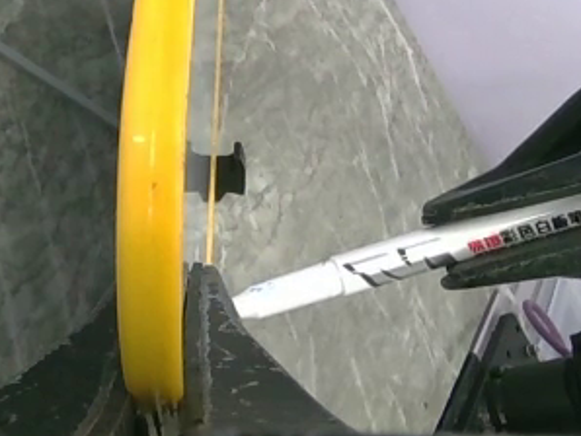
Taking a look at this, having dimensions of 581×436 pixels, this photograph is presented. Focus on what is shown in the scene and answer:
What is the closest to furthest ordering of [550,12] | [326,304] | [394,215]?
[326,304] → [394,215] → [550,12]

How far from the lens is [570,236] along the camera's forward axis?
0.185 metres

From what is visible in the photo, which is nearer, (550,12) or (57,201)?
(57,201)

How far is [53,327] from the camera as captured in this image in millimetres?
313

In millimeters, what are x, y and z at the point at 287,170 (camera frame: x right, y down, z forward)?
(-3, -31, 497)

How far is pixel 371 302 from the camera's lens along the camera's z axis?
1.715 feet

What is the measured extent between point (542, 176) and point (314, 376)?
0.290 meters

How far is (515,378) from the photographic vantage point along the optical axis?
58.2 cm

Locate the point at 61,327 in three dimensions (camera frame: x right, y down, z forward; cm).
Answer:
(-9.7, 4.7, 31.7)

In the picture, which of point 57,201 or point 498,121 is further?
point 498,121

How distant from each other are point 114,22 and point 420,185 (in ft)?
1.052

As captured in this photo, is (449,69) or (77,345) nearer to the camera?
(77,345)

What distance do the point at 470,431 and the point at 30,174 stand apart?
361 millimetres

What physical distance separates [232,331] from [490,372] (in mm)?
530

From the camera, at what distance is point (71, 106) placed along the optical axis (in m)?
0.364

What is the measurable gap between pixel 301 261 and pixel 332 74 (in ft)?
0.594

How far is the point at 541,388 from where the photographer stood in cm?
56.4

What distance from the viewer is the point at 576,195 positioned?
187mm

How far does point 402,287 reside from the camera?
22.18 inches

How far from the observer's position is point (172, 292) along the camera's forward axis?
79 mm

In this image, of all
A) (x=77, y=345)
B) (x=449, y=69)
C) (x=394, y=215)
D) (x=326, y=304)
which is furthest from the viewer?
(x=449, y=69)

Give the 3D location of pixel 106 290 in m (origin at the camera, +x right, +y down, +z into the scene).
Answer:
(-0.084, 0.033, 0.344)
